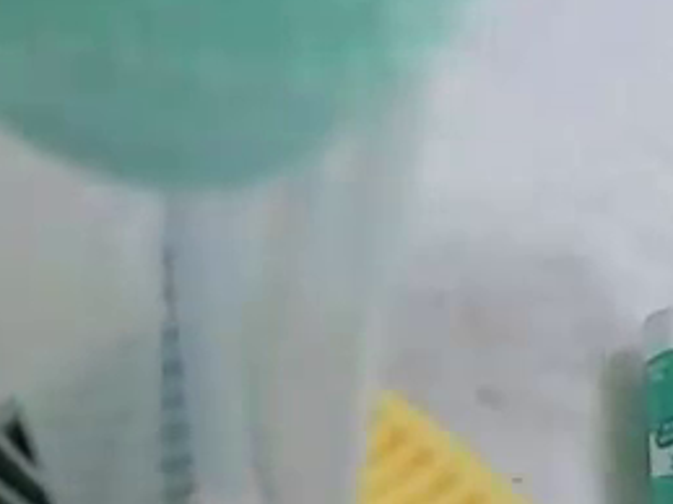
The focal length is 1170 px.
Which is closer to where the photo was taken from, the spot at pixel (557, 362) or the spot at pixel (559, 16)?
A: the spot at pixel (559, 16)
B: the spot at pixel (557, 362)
B

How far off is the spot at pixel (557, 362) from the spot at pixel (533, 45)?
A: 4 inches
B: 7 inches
A

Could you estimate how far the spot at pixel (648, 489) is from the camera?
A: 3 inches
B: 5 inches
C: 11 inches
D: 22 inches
C

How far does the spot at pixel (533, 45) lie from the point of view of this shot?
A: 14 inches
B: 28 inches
A

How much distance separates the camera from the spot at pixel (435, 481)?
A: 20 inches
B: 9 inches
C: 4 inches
C

